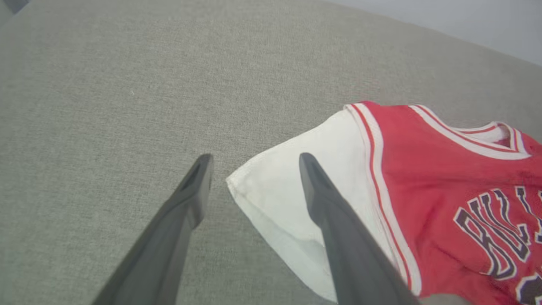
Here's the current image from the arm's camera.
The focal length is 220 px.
- Along the viewing direction, how far away is the spot at pixel (x=295, y=274) (meters)?
- About 0.170 meters.
- How far away from the viewer does the spot at pixel (x=230, y=155) sit (meters)?
- About 0.190 meters.
- Which of the spot at pixel (x=146, y=242) and the spot at pixel (x=328, y=8) is the camera farther from?
- The spot at pixel (x=328, y=8).
- Estimate how far from the lens the spot at pixel (x=103, y=271) is. Give it in meters.
- About 0.147 meters.
- Camera-to-spot at pixel (x=58, y=209) range (meters)?
- About 0.153 meters.
- Could you estimate how far the spot at pixel (x=25, y=171) is from the camera (meters)?
- About 0.157 meters.
